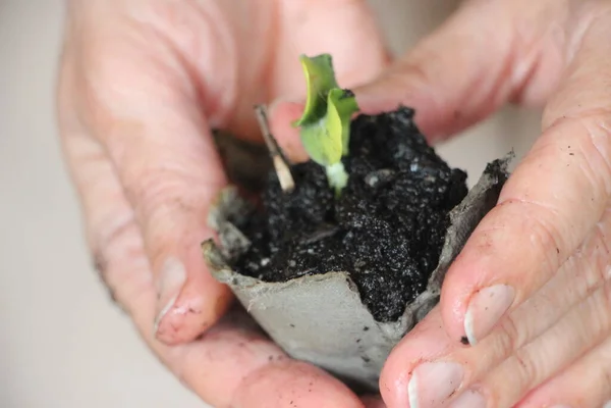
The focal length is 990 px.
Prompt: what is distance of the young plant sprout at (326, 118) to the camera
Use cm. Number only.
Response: 21.5

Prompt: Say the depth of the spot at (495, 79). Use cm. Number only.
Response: 28.4

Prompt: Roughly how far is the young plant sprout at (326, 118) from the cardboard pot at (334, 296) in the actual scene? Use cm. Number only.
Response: 4.2

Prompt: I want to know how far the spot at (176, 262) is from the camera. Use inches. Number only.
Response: 8.9

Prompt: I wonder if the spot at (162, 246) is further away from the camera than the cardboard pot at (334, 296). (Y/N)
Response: Y.

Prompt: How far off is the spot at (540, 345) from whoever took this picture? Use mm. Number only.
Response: 217

